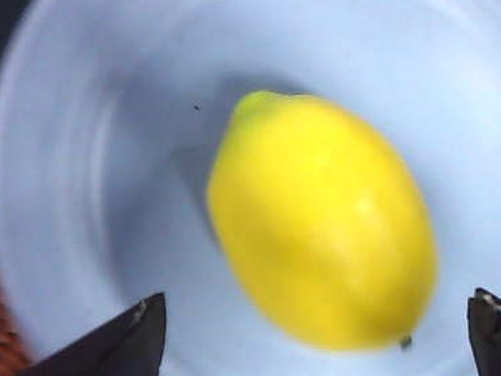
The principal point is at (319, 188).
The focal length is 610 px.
If the gripper's fingertips are the origin and the axes are the camera's (x right, y down, z forward), what are the lemon's coordinates in metres?
(-0.001, -0.021, 0.058)
